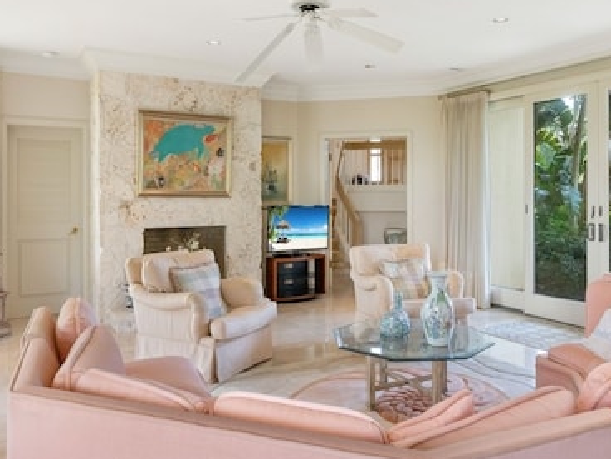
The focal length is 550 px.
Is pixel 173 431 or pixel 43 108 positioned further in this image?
pixel 43 108

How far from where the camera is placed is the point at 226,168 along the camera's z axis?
6350 mm

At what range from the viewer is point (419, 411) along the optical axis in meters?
3.38

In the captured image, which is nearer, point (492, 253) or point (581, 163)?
point (581, 163)

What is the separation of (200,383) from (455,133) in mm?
4726

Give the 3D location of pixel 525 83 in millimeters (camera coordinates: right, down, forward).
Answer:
(2385, -1572, 5790)

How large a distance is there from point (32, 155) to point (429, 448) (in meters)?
5.96

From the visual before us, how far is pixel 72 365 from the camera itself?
1850 millimetres

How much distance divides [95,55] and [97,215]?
1.58m

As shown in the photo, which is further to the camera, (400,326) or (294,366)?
(294,366)

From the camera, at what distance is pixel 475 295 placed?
6.36 m

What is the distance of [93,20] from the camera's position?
452 centimetres

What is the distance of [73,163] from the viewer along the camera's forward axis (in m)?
6.33

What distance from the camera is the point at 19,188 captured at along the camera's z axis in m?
6.09

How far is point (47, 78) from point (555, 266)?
5.74 m

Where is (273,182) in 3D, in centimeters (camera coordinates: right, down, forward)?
(-42, -64, 744)

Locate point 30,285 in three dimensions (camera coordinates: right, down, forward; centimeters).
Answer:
(-296, 59, 623)

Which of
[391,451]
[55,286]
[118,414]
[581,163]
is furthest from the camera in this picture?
[55,286]

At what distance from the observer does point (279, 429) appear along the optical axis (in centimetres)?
135

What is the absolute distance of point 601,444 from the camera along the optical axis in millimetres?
1334

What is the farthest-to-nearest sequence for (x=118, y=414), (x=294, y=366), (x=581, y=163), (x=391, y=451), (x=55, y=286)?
(x=55, y=286) → (x=581, y=163) → (x=294, y=366) → (x=118, y=414) → (x=391, y=451)

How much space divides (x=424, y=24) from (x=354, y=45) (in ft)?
2.86

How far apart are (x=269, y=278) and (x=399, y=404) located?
3736 millimetres
